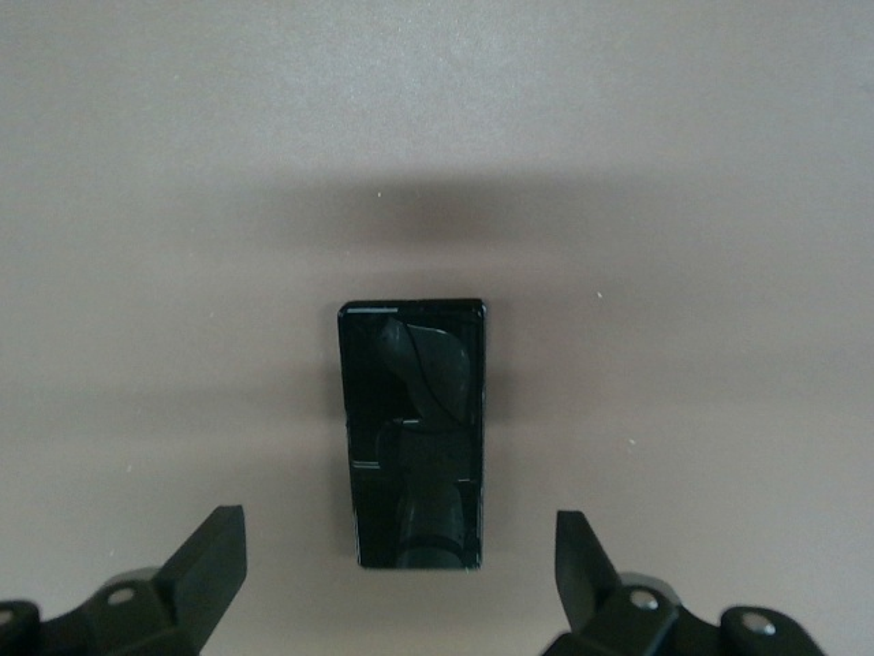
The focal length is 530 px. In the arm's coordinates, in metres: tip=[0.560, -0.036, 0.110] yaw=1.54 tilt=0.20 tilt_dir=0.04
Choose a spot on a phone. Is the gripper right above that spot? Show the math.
Phone: pixel (414, 432)
Spot straight below the gripper: (412, 386)
Error right in the picture ≈ 0.000 m
Error up in the picture ≈ -0.026 m
Picture right, in the arm's axes = (cos(yaw), sin(yaw)) = (cos(1.54), sin(1.54)) = (0.031, 1.000)
Picture up, in the arm's axes = (-sin(yaw), cos(yaw)) = (-1.000, 0.031)
Move = error right · picture right + error up · picture up = 0.000 · (0.031, 1.000) + (-0.026) · (-1.000, 0.031) = (0.026, -0.001) m
Goal = tip + move = (0.560, -0.036) + (0.026, -0.001) = (0.586, -0.037) m
Distance to move = √(0.026² + (-0.001)²) = 0.026 m
Lined up (within 0.02 m)? 0.026 ≥ 0.02, so no
